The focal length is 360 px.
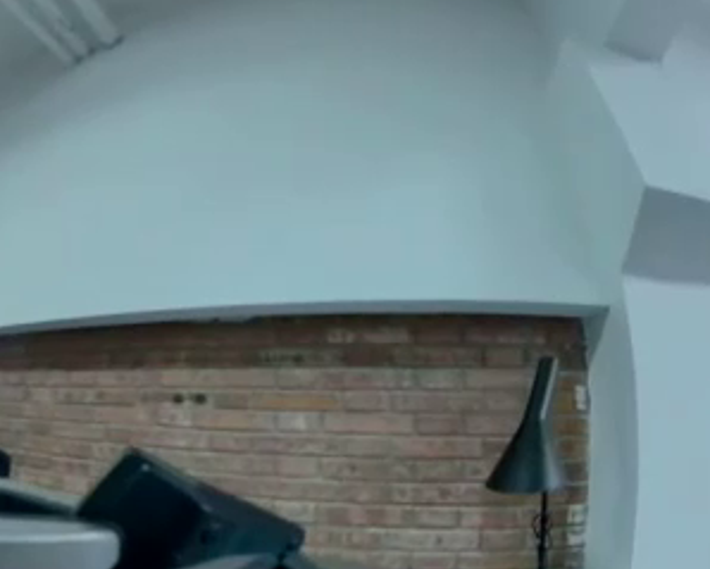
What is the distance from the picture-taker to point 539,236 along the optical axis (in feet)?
2.919

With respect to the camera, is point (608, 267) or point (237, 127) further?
point (237, 127)

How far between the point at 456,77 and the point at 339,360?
3.065 feet

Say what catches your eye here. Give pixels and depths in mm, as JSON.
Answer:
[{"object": "black lamp", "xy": [537, 448], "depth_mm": 564}]

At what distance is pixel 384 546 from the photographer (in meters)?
0.727

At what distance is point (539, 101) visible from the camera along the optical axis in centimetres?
107.3

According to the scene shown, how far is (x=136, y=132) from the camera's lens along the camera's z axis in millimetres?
1080

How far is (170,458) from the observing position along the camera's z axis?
806mm

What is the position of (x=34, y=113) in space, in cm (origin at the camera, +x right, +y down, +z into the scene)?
(-137.1, -88.6, 123.5)

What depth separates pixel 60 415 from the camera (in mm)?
848

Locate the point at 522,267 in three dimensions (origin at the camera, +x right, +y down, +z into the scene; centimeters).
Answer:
(39.9, -5.1, 85.7)

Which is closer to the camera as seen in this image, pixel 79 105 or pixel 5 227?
pixel 5 227

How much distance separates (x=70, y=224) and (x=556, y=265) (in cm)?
139.4

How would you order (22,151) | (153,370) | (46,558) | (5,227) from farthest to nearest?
1. (22,151)
2. (5,227)
3. (153,370)
4. (46,558)

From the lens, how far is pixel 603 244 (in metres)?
0.846

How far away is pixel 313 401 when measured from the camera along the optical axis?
869mm

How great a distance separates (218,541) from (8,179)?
1738 millimetres

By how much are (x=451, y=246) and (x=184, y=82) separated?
1.062 meters
